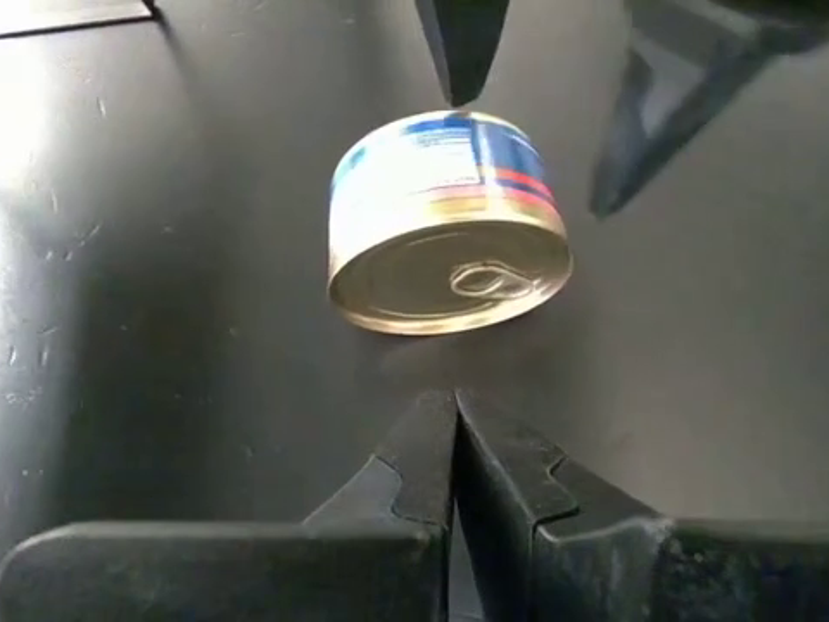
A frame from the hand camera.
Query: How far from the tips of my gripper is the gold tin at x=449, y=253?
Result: ~7cm
